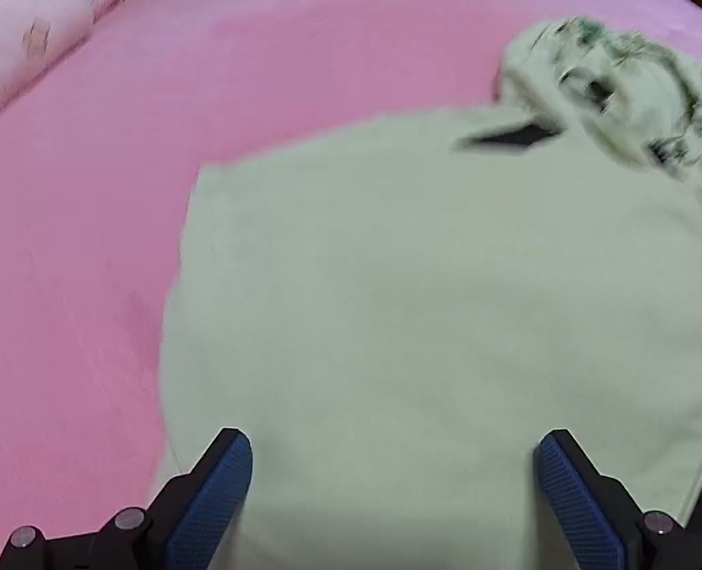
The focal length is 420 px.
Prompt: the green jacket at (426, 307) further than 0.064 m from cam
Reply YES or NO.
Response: YES.

